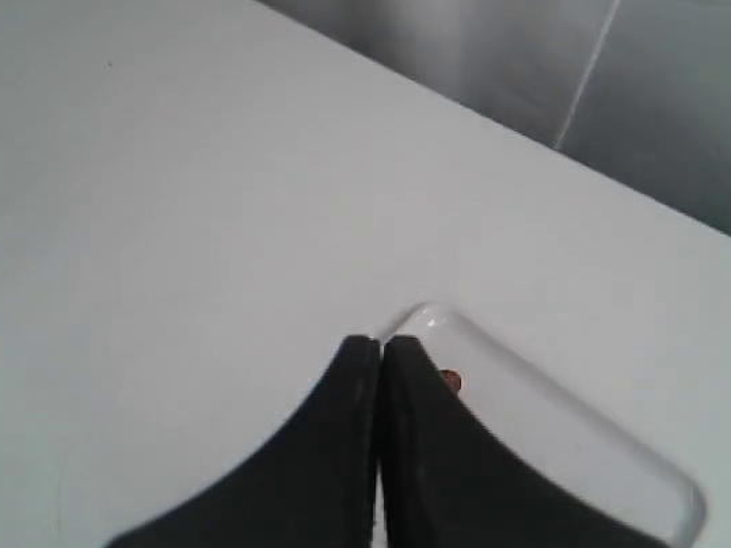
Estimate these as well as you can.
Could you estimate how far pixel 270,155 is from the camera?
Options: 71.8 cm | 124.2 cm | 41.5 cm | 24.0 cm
71.8 cm
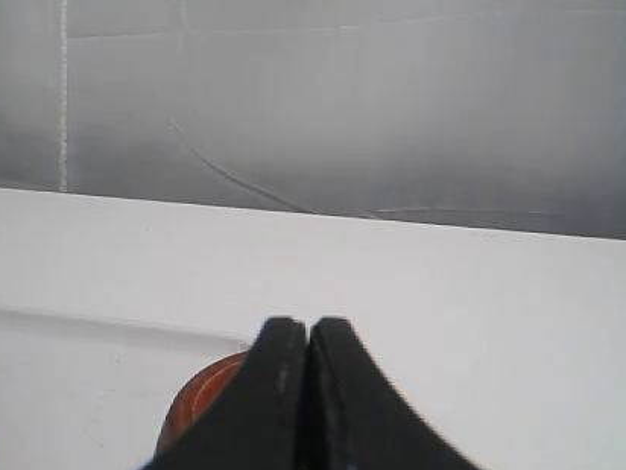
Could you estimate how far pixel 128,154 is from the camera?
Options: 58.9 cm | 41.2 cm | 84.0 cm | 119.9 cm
84.0 cm
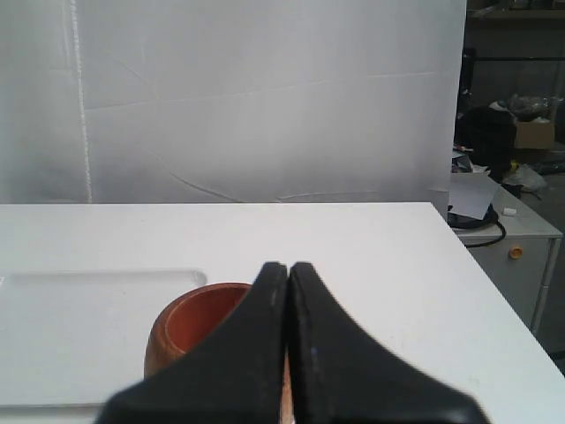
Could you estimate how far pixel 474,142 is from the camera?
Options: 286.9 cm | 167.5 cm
286.9 cm
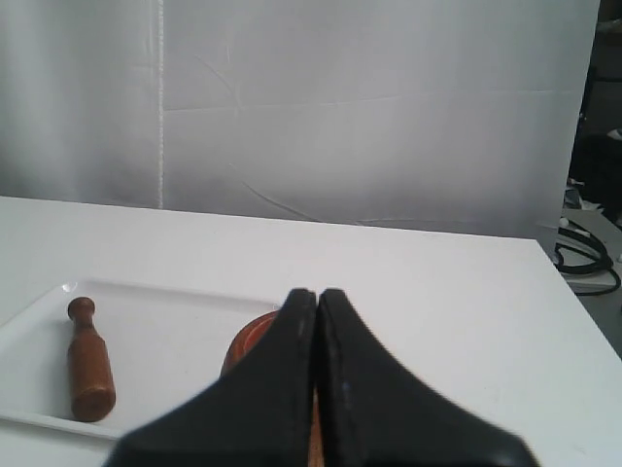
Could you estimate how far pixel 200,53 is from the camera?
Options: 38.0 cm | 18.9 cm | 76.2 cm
76.2 cm
